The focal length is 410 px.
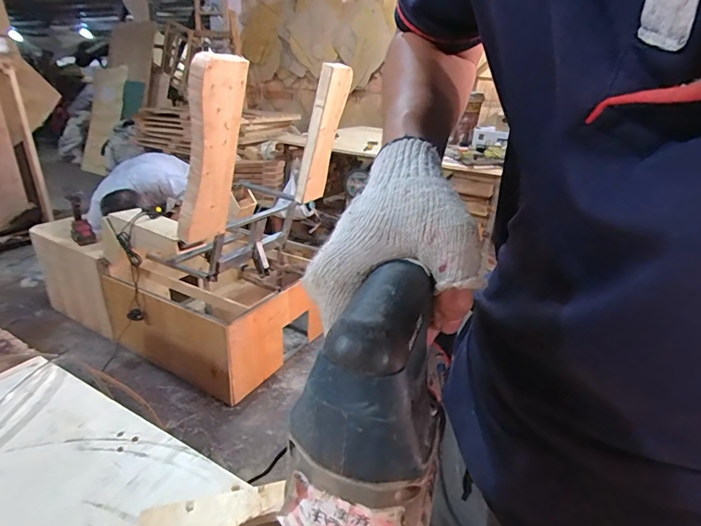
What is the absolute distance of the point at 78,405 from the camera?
1.605 ft

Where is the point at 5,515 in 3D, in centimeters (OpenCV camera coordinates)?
(-31.1, 22.7, 36.5)

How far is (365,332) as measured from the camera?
14.9 cm

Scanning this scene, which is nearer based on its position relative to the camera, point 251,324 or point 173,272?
point 251,324

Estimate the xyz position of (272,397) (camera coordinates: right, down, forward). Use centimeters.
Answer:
(-29.5, 50.9, 154.8)

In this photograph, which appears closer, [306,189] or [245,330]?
[245,330]

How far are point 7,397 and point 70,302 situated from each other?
1.519m

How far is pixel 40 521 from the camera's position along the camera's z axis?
14.22 inches

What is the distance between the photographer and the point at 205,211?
4.283 ft

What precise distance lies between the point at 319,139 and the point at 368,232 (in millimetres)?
1481

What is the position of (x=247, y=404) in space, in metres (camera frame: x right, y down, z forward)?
(-0.384, 0.524, 1.517)

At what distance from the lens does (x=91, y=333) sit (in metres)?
1.814

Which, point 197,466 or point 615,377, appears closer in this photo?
point 615,377

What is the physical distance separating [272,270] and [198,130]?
87.1cm

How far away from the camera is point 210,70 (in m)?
1.041

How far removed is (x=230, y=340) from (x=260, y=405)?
0.962 ft

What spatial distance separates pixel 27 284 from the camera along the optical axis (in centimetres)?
221.3

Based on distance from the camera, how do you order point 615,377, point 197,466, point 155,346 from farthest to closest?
point 155,346 > point 197,466 > point 615,377

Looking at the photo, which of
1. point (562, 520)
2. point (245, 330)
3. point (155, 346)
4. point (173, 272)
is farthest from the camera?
point (173, 272)

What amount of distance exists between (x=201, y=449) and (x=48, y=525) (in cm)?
106.7

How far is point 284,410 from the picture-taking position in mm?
1494

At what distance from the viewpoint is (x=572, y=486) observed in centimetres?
30.3

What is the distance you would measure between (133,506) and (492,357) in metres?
0.353
